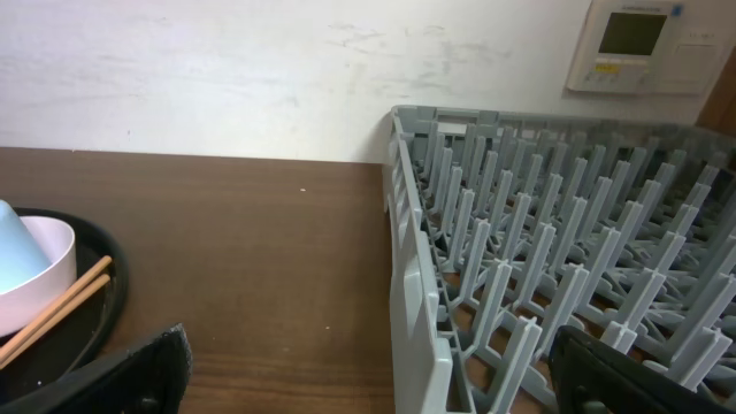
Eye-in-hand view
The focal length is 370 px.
With respect to the light-blue cup at x=24, y=260, does a rightward slide of the gripper in the camera image move it away from it or toward it?
Answer:
away from it
Taking x to grow rightward, would the offset dx = x_centre - x_object for the round black tray at x=70, y=344 be positive or negative?
Answer:
positive
